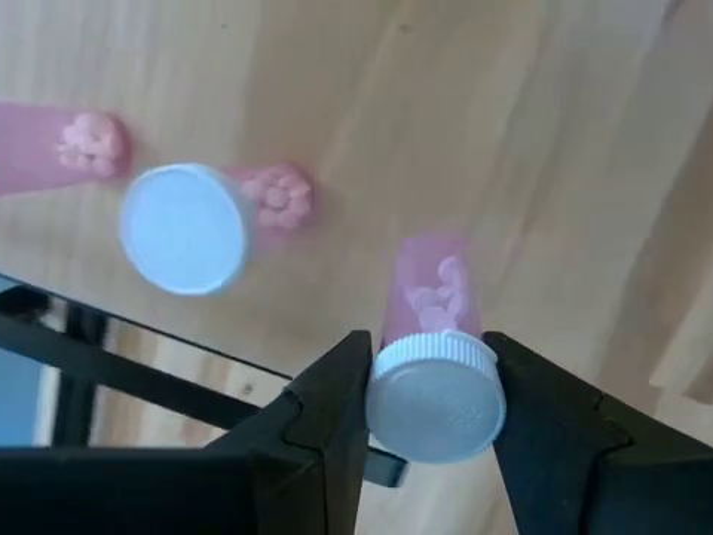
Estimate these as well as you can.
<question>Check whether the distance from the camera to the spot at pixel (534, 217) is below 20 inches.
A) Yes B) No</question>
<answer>A)</answer>
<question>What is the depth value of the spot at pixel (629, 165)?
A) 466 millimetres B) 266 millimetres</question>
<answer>B)</answer>
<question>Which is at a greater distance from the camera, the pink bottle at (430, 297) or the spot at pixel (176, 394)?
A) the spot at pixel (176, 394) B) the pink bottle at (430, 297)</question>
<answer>A)</answer>
